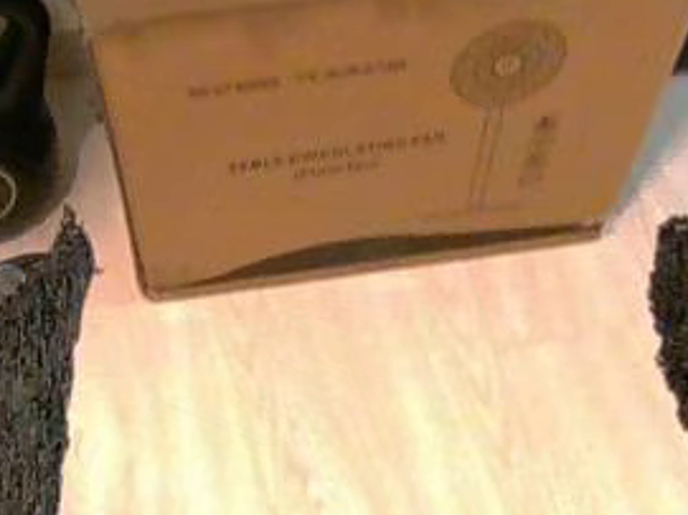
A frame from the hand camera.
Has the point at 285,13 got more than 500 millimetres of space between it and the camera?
Yep
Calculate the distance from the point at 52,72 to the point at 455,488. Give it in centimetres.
About 60.1 centimetres
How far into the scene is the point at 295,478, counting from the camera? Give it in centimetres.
About 81.8 centimetres
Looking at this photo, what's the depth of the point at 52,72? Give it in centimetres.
About 106.7 centimetres
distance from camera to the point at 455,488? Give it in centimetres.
About 81.4 centimetres
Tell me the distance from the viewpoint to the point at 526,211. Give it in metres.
About 0.892 metres
